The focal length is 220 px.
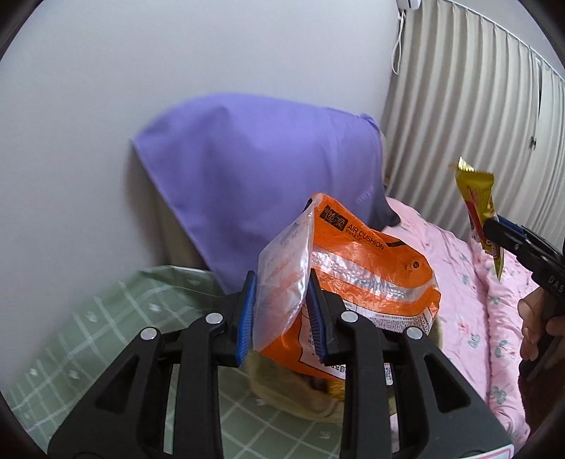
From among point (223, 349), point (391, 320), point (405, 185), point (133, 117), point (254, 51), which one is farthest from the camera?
point (405, 185)

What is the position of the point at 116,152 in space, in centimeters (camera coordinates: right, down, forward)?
(-19.4, -8.7, 19.5)

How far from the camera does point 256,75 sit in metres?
0.32

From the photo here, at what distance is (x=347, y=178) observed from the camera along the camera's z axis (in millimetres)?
525

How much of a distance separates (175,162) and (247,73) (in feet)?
0.69

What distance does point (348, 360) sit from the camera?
0.06 metres

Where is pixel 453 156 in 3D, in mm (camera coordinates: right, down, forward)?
(1422, -570, 1287)

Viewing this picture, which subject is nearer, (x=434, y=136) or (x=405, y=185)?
(x=434, y=136)

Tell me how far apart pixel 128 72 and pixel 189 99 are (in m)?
0.10

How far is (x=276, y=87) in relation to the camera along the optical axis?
0.38 meters

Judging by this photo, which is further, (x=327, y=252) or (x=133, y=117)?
(x=133, y=117)

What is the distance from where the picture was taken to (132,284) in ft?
0.82

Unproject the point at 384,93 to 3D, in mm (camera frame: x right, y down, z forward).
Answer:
(810, -1026, 1311)

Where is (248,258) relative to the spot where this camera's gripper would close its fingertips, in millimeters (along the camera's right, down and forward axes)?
(-43, 10, 165)

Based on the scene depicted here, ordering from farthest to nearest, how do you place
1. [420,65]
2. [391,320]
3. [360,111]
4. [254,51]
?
1. [420,65]
2. [360,111]
3. [254,51]
4. [391,320]

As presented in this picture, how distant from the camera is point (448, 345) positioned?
53.1 cm

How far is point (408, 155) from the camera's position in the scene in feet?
5.10

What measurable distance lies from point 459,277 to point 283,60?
126.4cm

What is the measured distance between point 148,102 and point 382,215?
1060 mm

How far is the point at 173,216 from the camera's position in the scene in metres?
0.26

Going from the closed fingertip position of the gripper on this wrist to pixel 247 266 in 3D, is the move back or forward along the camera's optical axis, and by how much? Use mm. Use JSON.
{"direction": "forward", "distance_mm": 166}

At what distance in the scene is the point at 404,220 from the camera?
1.11 metres

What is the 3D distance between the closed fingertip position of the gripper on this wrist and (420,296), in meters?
0.12

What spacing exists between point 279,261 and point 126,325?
0.26 m

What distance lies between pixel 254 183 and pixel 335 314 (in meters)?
0.23

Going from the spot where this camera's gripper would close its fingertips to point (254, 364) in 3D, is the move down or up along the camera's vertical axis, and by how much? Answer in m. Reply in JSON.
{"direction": "down", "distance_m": 0.140}

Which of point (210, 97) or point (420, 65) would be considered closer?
point (210, 97)
